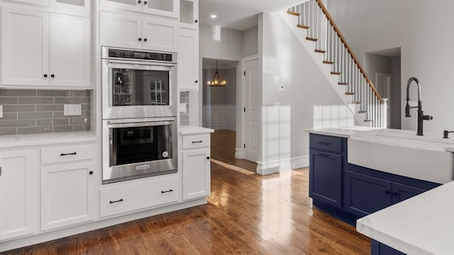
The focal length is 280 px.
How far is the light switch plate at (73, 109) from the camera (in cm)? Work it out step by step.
Opposite edges: (63, 109), (81, 109)
True size ≈ 19.8 cm
Apparent size = 81 - 63 = 18 px
Depth = focal length * true size / apparent size = 280 * 19.8 / 18 = 308.0 cm
